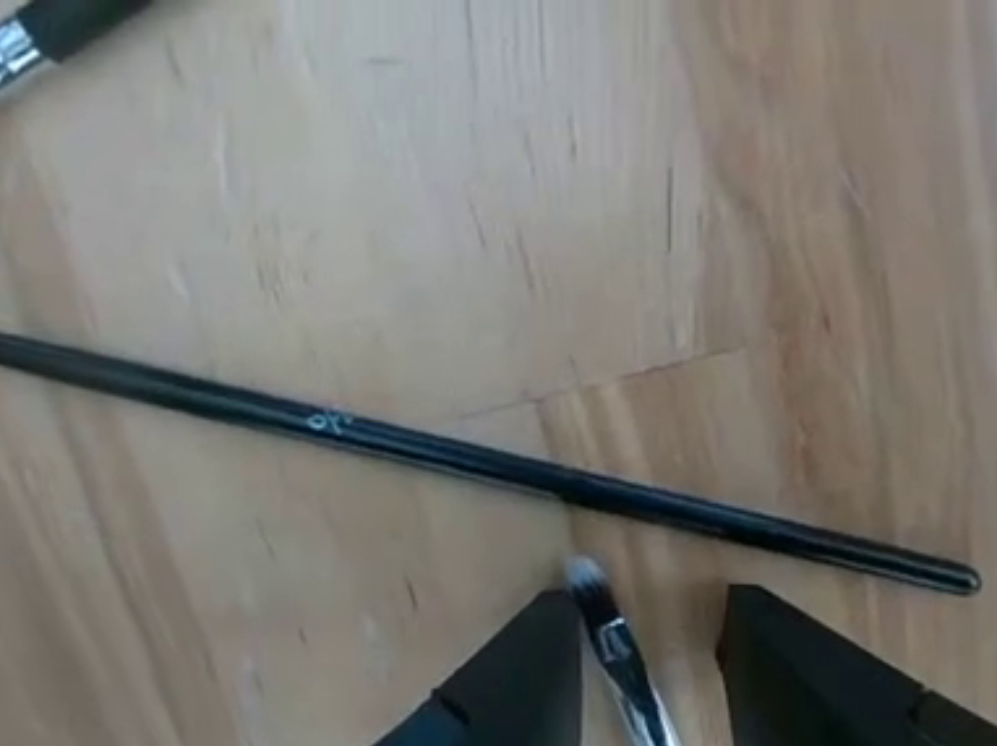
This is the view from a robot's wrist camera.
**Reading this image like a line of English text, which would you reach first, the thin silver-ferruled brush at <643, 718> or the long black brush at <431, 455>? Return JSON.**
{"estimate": "the long black brush"}

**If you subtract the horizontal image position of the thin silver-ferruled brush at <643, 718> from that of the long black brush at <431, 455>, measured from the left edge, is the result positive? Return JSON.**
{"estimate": "no"}

